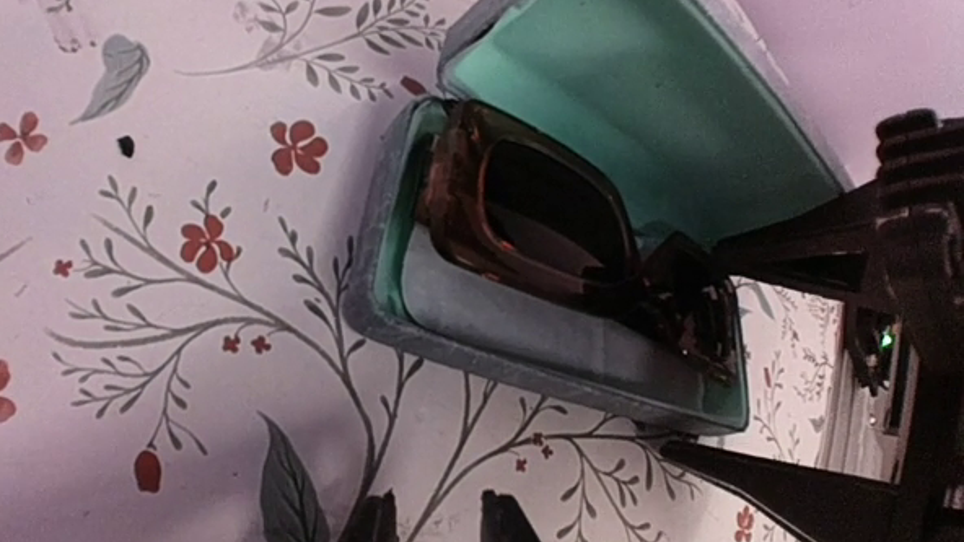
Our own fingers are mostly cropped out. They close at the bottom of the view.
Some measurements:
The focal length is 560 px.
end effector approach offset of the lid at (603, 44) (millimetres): 72
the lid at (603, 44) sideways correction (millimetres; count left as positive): -40
